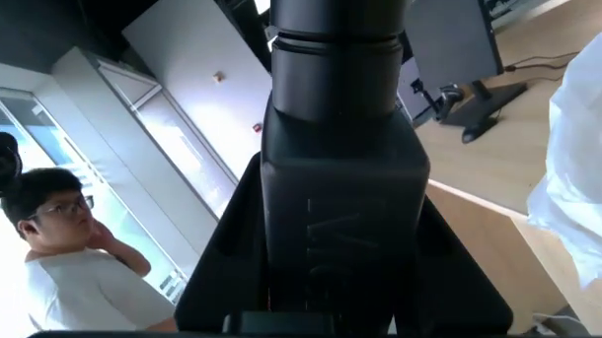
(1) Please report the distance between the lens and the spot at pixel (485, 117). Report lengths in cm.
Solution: 78.7 cm
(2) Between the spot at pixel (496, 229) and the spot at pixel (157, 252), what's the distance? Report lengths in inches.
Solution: 99.2 in
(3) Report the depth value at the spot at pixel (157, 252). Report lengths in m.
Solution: 2.726 m
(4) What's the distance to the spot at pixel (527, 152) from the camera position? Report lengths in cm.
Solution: 56.6 cm
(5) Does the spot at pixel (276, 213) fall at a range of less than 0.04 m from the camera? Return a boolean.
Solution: false
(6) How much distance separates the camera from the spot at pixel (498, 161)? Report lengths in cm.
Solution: 60.6 cm
